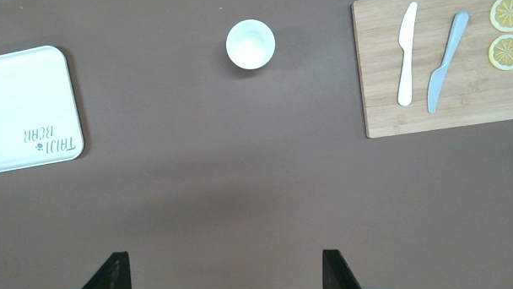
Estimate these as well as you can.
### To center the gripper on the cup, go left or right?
right

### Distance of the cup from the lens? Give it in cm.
55.1

